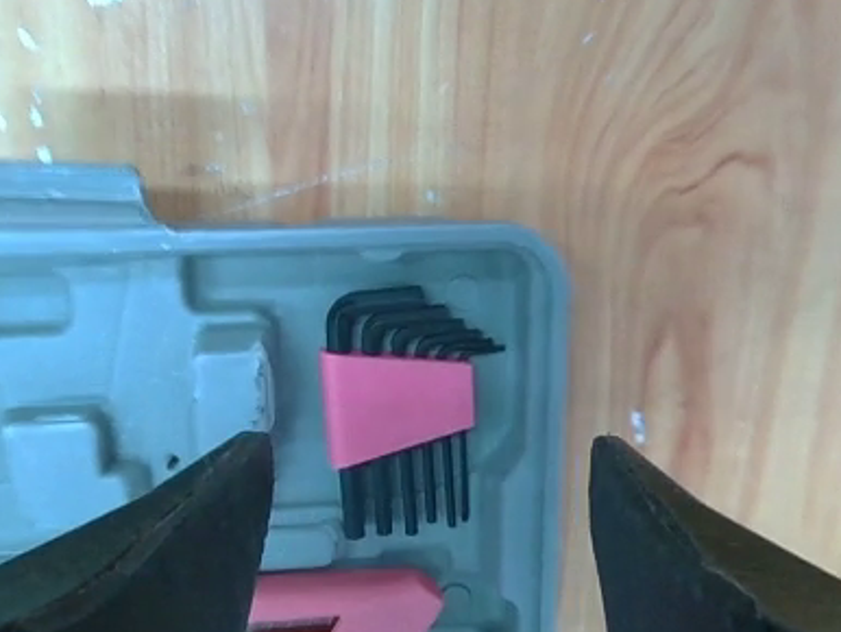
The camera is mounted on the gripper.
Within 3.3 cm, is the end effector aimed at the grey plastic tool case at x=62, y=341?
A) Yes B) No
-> B
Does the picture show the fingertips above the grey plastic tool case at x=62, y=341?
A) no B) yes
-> A
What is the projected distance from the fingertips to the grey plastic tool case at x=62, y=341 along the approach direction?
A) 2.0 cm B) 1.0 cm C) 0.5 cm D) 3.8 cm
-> D
